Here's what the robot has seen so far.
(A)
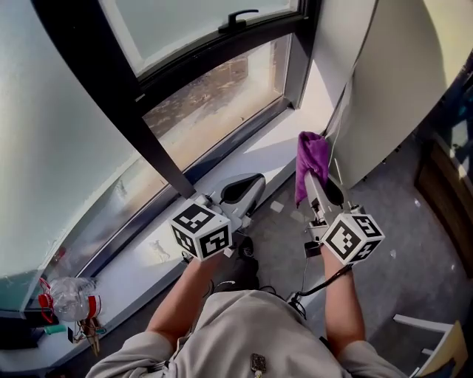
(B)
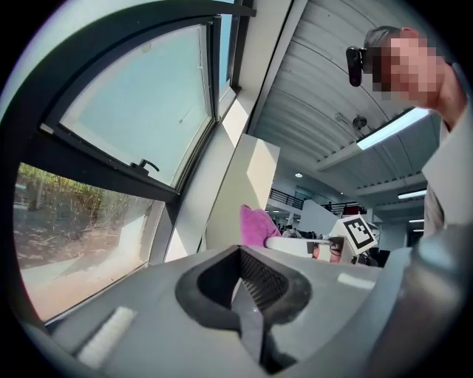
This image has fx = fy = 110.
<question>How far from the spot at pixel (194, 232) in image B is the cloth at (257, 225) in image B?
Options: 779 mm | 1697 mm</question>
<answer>779 mm</answer>
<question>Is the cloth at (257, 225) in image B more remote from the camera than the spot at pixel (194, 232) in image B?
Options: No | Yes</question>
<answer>No</answer>
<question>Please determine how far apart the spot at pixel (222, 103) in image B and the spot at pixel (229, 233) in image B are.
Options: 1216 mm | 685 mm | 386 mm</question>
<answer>1216 mm</answer>
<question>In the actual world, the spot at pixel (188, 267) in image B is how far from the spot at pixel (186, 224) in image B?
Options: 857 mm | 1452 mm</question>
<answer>857 mm</answer>
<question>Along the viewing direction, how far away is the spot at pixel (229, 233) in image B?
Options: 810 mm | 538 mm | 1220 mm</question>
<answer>810 mm</answer>
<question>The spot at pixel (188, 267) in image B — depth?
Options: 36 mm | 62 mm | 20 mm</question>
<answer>62 mm</answer>
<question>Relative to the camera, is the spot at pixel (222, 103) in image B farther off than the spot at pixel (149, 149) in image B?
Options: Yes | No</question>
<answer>Yes</answer>
